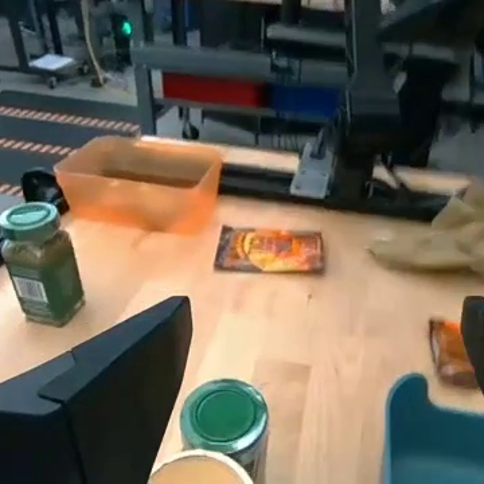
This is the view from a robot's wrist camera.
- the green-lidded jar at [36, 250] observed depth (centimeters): 35.9
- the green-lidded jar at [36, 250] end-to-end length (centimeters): 11.2
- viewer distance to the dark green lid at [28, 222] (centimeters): 35.4
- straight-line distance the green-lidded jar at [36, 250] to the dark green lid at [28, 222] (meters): 0.024
